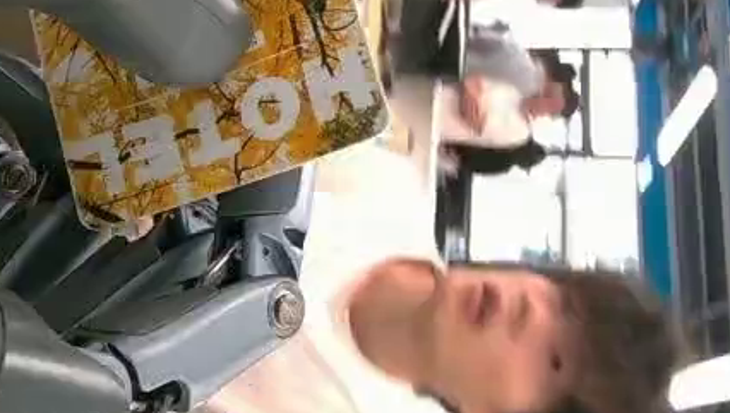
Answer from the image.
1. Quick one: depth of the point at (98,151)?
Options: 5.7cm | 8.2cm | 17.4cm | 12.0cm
12.0cm
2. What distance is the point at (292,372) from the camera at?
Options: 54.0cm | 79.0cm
79.0cm
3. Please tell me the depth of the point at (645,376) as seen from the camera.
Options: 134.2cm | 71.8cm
71.8cm
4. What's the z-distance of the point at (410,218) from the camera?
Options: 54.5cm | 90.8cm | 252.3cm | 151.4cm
90.8cm
